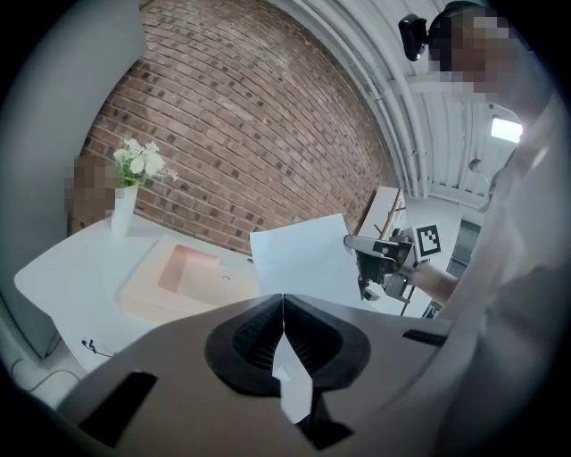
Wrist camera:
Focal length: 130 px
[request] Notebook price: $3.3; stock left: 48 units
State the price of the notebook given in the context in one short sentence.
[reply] The notebook costs $3.3.
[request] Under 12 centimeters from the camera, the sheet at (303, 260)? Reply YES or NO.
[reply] NO.
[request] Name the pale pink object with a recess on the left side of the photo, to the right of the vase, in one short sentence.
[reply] It is a pale pink, box-like tray with a rectangular recess in it.
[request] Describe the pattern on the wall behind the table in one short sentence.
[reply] The wall has a pattern of reddish-brown bricks with some darker ones scattered among them.
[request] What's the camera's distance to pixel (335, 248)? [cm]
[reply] 26.6
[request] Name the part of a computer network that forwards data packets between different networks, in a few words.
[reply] A router
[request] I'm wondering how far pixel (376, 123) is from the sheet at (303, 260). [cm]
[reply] 185.2
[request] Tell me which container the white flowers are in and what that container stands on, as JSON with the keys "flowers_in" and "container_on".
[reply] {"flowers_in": "white vase", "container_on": "white table"}
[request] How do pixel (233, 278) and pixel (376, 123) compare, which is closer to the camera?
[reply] pixel (233, 278)
